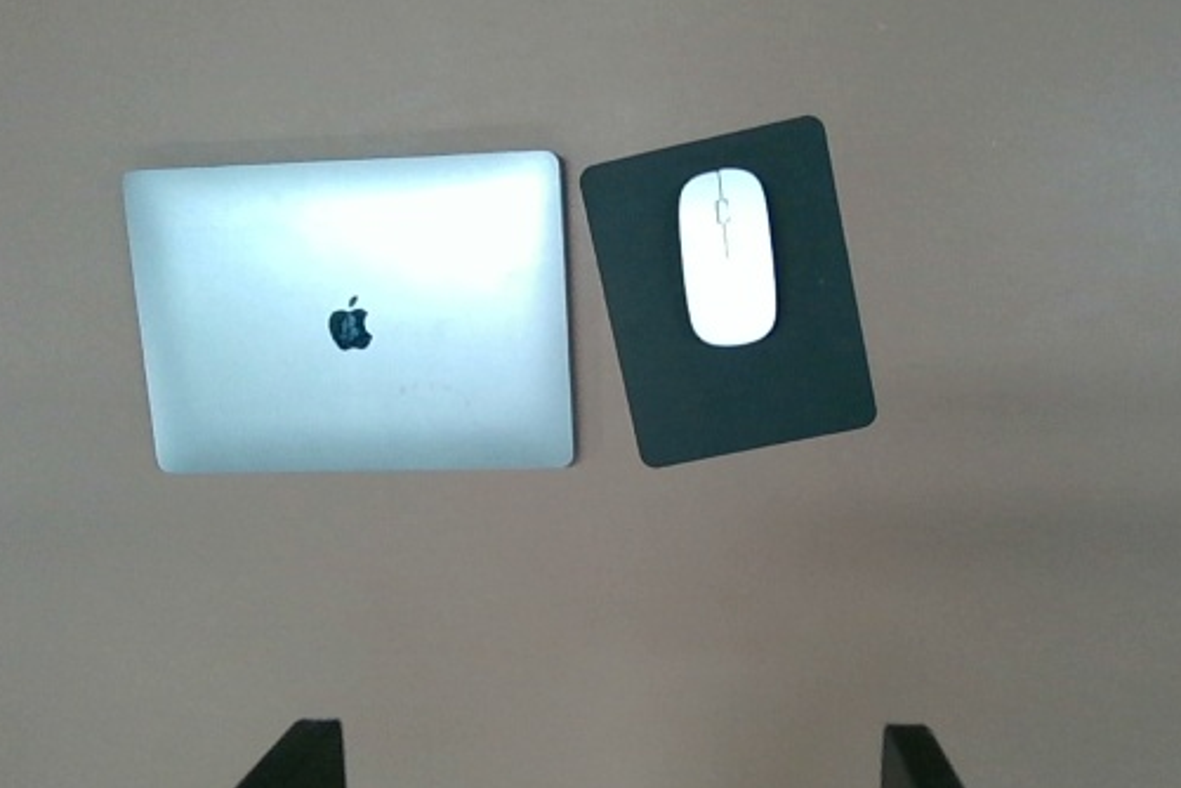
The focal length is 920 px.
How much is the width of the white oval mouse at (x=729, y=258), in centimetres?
around 5.7 centimetres
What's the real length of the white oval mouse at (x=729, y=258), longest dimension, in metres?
around 0.111 metres
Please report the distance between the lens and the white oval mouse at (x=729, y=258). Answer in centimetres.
around 58.3 centimetres
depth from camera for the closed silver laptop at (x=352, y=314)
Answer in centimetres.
around 62.2 centimetres
